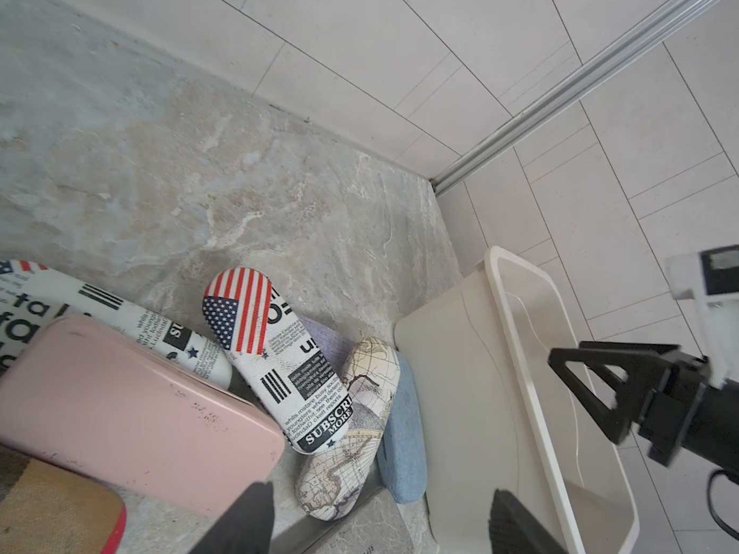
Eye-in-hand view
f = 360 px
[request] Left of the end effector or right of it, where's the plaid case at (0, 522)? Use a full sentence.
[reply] With respect to the fingers, the plaid case at (0, 522) is located on the left.
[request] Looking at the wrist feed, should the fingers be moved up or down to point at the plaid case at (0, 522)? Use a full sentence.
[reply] In this camera frame, the fingers aim at the plaid case at (0, 522) once they move down.
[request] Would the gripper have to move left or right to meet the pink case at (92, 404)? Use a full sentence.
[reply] To line up with the pink case at (92, 404), the gripper must shift left.
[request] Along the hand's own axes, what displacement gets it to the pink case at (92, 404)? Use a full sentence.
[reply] Move 0.166 m to the left, 0.057 m down and 0.091 m forward.
